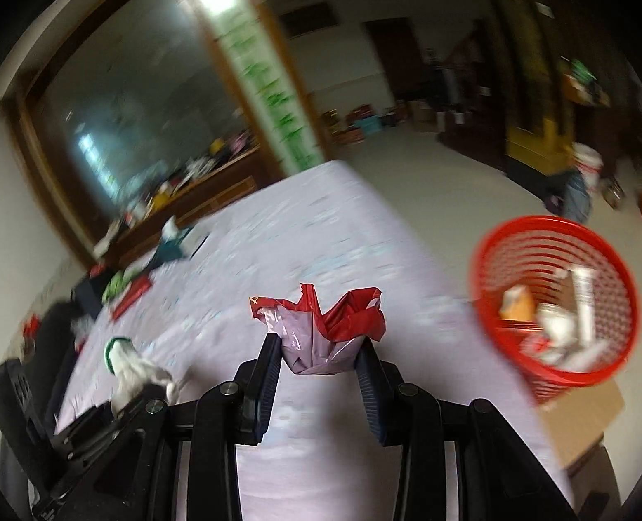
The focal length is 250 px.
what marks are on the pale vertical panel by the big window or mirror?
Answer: green writing-like marks
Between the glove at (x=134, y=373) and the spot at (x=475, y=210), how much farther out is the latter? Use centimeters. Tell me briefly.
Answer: Estimated 133.6 cm.
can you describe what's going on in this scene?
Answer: a black two-jawed gripper is over a table or bed covered with a pale lilac cloth, with a crumpled wrapper at its tips. a red plastic basket with some items in it sits to the right, and a few things lie along the left edge. behind that is a cluttered room with a wood-framed mirror or window and a light floor.
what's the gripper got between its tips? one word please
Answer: wrapper
